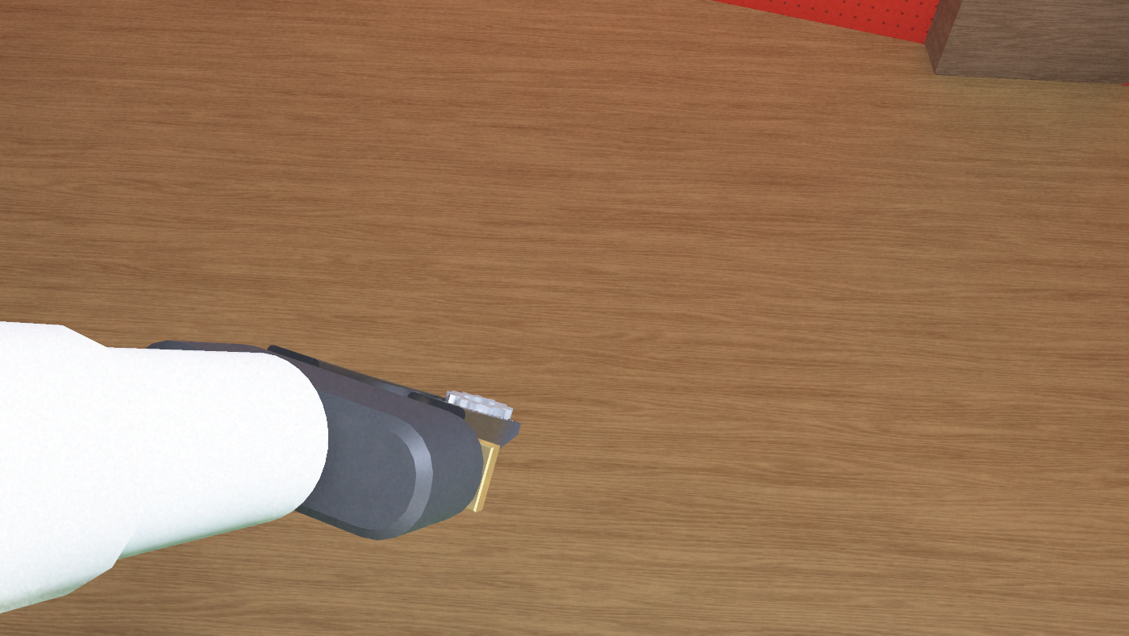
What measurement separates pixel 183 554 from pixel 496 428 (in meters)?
1.18

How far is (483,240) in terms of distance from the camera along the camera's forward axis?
1758mm

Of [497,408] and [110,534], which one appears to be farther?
[497,408]

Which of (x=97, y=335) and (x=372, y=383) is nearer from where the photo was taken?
(x=372, y=383)

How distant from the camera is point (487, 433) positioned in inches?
12.62

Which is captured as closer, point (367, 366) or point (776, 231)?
point (367, 366)

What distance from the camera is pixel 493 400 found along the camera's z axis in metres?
0.39

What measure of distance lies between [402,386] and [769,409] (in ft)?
4.12

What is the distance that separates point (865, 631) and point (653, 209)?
0.85 metres

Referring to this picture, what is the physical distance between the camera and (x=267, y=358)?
23.1cm

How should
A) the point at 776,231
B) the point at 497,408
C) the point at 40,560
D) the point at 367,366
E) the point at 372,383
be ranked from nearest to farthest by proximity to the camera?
the point at 40,560, the point at 372,383, the point at 497,408, the point at 367,366, the point at 776,231

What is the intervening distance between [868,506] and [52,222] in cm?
150.4

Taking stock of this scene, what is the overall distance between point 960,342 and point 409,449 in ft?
5.15

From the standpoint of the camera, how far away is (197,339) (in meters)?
1.60

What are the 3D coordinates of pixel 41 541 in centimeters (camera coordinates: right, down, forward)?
(-8.1, 3.5, 14.9)

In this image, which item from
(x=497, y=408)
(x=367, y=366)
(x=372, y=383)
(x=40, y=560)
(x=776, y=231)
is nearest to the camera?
(x=40, y=560)

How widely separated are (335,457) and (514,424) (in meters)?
0.13

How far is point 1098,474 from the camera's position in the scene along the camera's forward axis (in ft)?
4.82

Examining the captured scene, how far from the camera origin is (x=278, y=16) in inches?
86.66

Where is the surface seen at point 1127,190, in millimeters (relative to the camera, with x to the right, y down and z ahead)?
(1105, -251, 1884)

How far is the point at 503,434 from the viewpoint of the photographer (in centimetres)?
34.5

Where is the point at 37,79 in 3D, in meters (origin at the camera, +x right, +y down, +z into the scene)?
(-1.117, -0.505, 2.034)

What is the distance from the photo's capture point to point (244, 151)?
74.88 inches
